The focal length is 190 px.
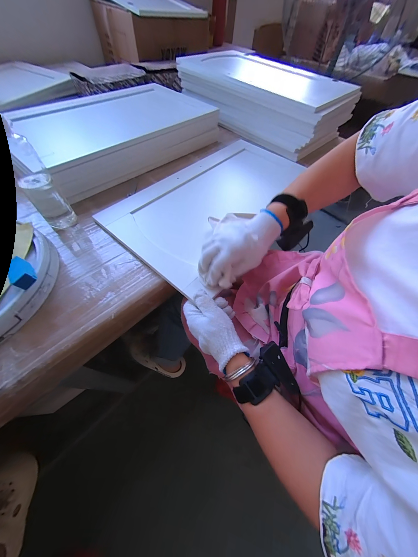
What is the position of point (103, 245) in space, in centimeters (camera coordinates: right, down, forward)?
(-22.7, -7.0, 40.7)

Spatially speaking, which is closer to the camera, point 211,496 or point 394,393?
point 394,393

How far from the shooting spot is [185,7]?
2.701ft

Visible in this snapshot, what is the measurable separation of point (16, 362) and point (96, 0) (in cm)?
141.0

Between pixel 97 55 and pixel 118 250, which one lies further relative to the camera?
pixel 97 55

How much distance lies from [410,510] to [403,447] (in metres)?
0.038

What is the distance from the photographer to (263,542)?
79.7 cm

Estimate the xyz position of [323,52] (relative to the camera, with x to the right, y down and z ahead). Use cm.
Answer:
(83.2, -163.9, 138.0)

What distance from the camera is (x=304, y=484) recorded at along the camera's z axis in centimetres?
21.7

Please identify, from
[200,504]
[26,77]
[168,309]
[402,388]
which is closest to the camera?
[402,388]

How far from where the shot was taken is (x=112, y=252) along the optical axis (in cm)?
39.7

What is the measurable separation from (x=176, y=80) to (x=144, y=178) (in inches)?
23.98

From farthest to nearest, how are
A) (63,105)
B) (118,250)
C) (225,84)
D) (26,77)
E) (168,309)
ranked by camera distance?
(26,77), (225,84), (63,105), (168,309), (118,250)

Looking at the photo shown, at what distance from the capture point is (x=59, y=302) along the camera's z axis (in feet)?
1.067

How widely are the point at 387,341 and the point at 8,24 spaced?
1.644 meters

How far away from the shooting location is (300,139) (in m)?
0.595

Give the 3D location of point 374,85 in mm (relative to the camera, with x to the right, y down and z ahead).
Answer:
(1110, -1291, 1270)

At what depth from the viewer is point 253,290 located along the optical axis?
46.1cm

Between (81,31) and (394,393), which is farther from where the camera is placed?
(81,31)

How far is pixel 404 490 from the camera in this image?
0.135 m

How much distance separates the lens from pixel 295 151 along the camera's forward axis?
0.629 m

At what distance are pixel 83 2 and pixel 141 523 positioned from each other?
2165mm

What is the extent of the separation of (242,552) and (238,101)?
1693 mm
